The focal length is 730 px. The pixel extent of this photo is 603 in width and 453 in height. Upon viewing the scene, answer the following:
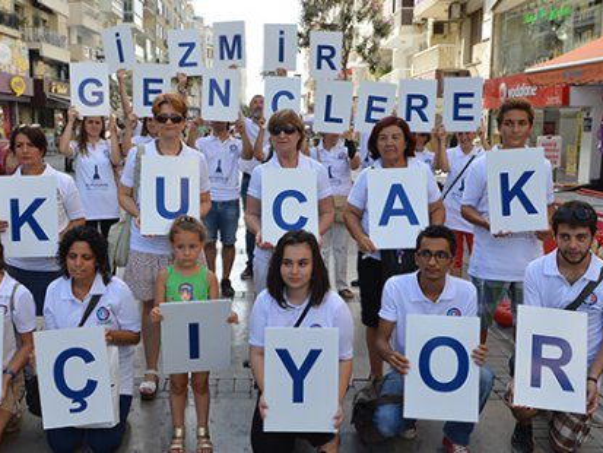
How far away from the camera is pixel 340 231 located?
758 cm

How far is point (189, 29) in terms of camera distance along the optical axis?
7240 mm

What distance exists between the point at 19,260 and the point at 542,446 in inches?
135

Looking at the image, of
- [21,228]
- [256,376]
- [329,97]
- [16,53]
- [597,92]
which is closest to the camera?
[256,376]

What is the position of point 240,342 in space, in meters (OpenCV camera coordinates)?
(-0.50, 0.95, 5.99)

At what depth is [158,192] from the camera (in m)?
4.44

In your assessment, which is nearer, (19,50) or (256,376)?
(256,376)

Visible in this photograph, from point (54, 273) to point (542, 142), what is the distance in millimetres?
6351

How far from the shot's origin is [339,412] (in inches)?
135

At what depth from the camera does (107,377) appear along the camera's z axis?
3.60 metres

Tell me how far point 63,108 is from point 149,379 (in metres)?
41.7

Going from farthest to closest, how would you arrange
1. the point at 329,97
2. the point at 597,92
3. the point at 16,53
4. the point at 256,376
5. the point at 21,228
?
the point at 16,53
the point at 597,92
the point at 329,97
the point at 21,228
the point at 256,376

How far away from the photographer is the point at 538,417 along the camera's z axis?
4476 mm

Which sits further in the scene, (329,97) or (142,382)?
(329,97)

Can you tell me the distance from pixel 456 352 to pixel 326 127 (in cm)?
354

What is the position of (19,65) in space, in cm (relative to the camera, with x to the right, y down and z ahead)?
(-1411, -808, 3615)

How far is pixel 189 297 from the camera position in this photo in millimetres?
3993

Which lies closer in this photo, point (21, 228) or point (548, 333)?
point (548, 333)

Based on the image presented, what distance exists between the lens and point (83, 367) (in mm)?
3576

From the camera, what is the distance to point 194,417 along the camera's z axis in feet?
14.7

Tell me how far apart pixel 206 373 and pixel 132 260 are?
1.13 meters

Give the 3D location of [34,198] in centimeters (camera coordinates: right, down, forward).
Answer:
(-169, -18, 456)

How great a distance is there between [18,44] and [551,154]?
3271 cm
